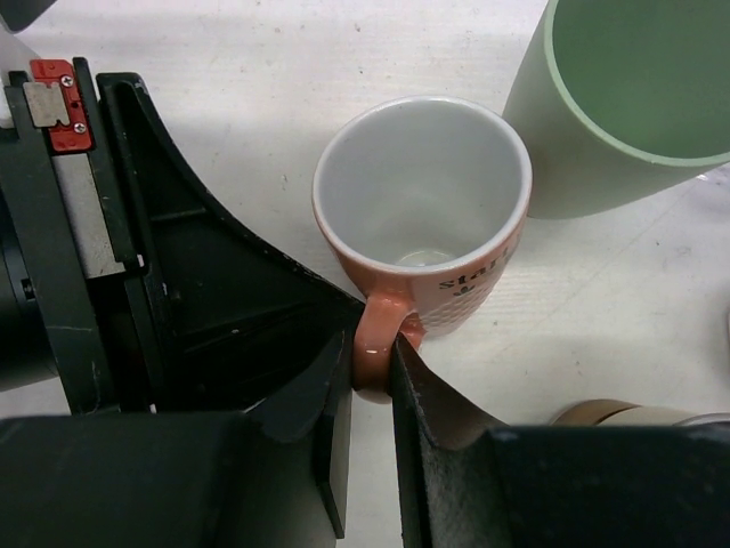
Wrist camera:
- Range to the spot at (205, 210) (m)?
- 0.132m
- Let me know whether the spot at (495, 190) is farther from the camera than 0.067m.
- yes
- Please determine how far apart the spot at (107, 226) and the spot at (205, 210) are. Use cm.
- 2.9cm
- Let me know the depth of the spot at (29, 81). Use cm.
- 10.0cm
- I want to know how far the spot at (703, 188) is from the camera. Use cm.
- 23.3cm
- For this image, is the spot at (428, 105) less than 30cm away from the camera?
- yes
